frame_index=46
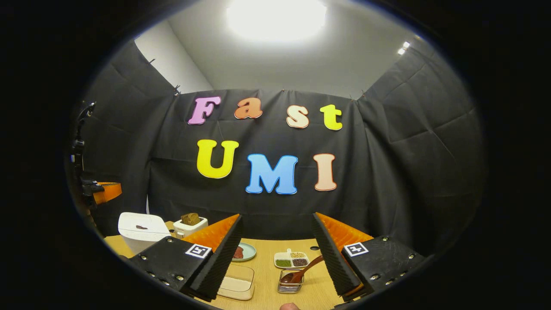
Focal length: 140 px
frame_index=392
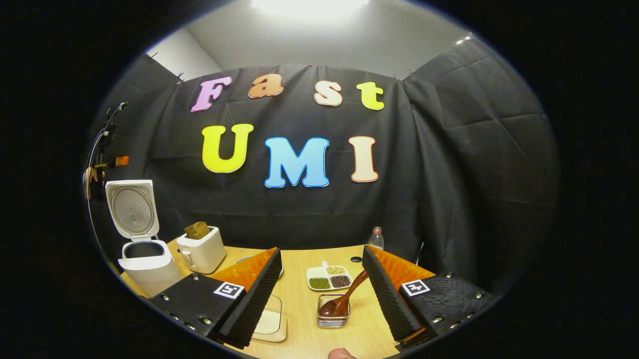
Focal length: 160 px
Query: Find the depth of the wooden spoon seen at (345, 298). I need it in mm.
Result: 276 millimeters, roughly.
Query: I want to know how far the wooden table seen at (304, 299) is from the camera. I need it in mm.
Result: 366 millimeters.
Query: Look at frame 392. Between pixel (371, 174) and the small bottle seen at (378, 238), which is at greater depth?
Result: My answer is pixel (371, 174).
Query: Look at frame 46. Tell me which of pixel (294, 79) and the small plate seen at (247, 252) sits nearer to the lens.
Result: The small plate seen at (247, 252), it seems.
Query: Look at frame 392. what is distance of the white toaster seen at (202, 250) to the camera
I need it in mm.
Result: I'd say 410 millimeters.
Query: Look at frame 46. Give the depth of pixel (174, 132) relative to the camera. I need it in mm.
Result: I'd say 944 millimeters.
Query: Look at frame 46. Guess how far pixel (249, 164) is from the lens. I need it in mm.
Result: Estimated at 974 millimeters.
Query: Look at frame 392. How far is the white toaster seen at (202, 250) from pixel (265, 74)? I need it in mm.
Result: 1215 millimeters
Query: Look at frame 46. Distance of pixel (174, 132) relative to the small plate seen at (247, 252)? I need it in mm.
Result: The distance is about 1161 millimeters.
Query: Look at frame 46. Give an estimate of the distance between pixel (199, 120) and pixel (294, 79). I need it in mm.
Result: 1755 millimeters
